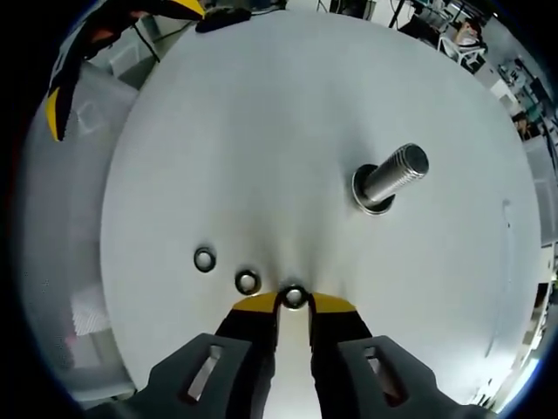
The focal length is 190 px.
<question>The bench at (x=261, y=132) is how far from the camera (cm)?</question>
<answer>That's 14.8 centimeters.</answer>
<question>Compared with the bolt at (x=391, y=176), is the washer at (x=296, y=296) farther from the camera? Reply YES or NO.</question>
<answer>YES</answer>
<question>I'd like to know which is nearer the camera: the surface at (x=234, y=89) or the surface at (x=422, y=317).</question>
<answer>The surface at (x=422, y=317) is nearer.</answer>
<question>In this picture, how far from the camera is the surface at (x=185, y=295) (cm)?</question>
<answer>That's 12.2 centimeters.</answer>
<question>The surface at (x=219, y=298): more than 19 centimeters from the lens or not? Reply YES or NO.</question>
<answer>NO</answer>
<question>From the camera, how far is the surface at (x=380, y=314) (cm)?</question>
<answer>Looks like 12.0 centimeters.</answer>
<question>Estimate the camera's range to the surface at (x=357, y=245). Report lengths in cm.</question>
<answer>It's about 13.1 centimeters away.</answer>
